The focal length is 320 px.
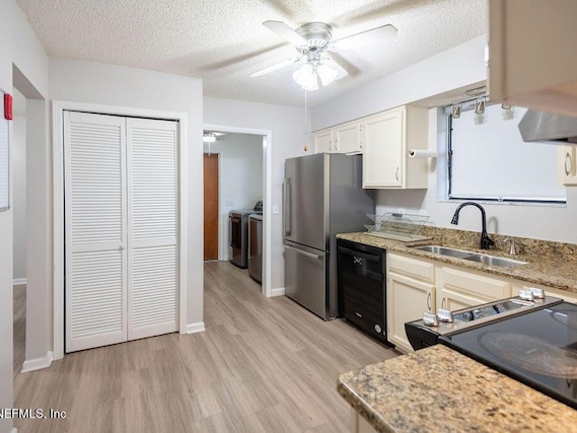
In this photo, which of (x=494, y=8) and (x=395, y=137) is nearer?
(x=494, y=8)

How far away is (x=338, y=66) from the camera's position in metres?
2.34

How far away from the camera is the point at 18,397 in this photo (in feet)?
6.55

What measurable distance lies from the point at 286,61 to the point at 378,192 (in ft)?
6.36

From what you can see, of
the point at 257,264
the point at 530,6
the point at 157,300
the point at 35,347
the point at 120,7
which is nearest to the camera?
the point at 530,6

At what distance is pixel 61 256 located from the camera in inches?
98.6

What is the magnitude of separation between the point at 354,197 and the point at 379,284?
1.05 meters

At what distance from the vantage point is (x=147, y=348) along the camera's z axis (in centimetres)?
269

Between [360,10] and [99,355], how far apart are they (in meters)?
3.18

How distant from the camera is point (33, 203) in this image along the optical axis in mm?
2366

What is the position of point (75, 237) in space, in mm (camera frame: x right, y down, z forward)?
(-1775, 177, 2573)

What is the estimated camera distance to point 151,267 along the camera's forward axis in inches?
113

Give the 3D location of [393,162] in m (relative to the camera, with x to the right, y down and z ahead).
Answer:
(0.99, -0.51, 3.04)

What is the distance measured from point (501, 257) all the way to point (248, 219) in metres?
3.62

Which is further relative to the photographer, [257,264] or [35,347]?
[257,264]

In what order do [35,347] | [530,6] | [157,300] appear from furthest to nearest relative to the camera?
1. [157,300]
2. [35,347]
3. [530,6]

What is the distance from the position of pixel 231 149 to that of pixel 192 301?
3751mm

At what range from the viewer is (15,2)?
175 centimetres

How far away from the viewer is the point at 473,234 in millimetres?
2663

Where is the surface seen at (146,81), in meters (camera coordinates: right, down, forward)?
(-1.27, -1.20, 2.78)

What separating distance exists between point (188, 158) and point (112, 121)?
69 cm

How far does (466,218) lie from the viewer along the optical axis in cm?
275

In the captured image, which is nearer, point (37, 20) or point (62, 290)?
point (37, 20)
